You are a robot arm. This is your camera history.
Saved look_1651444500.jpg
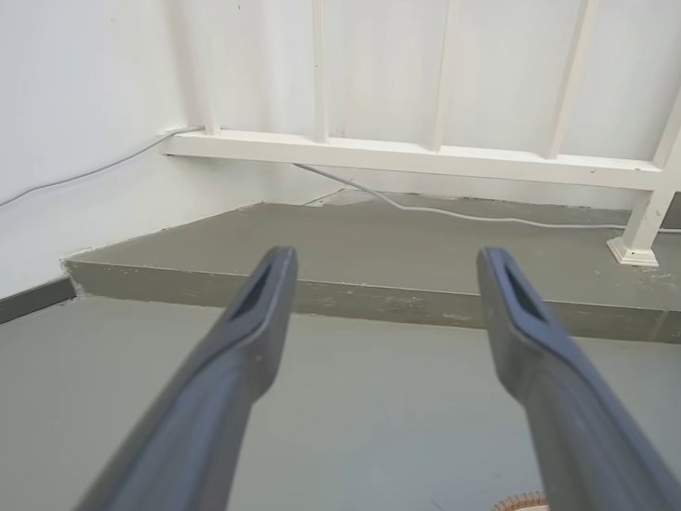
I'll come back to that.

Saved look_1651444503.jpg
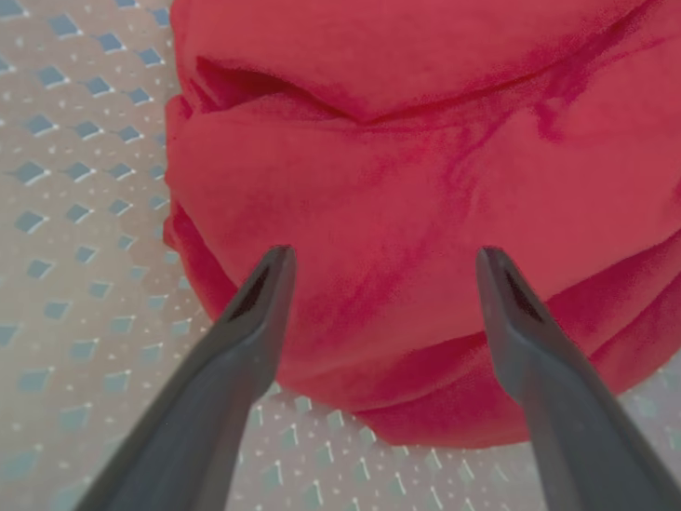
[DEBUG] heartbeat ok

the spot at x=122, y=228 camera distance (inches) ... 6
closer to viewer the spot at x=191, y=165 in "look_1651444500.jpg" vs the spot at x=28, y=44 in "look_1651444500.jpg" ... spot at x=28, y=44 in "look_1651444500.jpg"
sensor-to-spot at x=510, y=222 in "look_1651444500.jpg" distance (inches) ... 36
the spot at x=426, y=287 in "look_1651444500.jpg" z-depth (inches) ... 30
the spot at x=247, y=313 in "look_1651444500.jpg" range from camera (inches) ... 4
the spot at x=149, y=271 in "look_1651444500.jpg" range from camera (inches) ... 31
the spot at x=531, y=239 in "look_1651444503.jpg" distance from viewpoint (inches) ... 6
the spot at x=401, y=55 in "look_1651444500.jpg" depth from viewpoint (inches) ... 35
